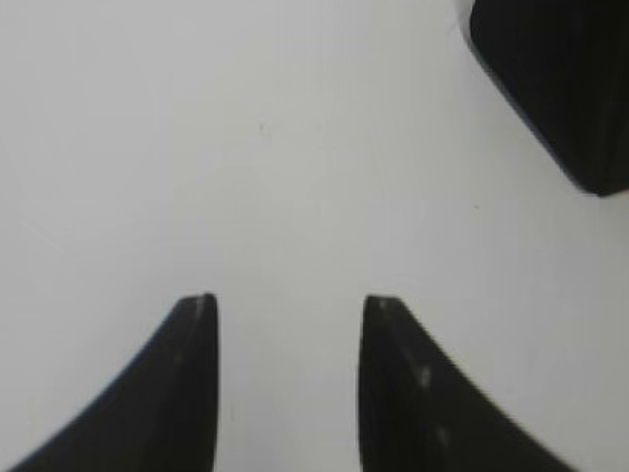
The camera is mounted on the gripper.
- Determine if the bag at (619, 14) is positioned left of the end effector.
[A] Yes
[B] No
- [B]
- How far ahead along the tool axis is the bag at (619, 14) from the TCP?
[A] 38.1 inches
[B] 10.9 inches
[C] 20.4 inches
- [B]
